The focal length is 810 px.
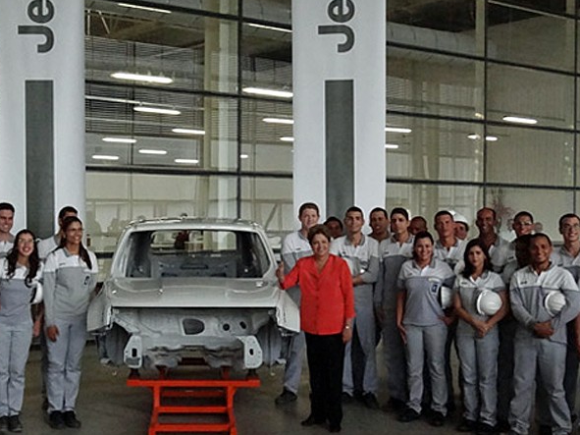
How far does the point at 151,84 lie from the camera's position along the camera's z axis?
431 inches

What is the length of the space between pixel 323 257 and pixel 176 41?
612 centimetres

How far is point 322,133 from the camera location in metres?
8.73

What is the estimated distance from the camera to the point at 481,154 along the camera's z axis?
46.6ft

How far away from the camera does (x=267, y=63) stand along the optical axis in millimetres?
11833

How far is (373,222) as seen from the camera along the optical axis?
711 centimetres

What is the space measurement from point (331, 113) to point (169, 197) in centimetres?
322

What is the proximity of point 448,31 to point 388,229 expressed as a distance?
7554mm

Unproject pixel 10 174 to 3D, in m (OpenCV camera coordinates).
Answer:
(-2.85, -0.44, 8.20)

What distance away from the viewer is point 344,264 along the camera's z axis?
6.01m

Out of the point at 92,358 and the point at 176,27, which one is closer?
the point at 92,358

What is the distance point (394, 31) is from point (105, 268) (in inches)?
241

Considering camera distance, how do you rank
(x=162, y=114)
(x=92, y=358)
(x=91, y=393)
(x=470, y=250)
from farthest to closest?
(x=162, y=114)
(x=92, y=358)
(x=91, y=393)
(x=470, y=250)

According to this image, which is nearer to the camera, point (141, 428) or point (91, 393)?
point (141, 428)

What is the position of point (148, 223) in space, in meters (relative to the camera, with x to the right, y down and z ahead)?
(-1.16, 0.05, 6.64)

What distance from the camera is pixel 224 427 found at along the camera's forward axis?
236 inches

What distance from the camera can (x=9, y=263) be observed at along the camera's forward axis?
579cm

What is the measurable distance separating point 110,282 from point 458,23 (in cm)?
969

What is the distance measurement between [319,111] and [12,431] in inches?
179

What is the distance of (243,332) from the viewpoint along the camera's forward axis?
19.9 ft

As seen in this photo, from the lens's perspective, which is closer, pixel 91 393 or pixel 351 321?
pixel 351 321

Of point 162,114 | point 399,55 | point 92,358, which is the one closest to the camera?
point 92,358

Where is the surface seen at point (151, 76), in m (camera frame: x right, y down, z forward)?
(-1.88, -1.92, 10.98)
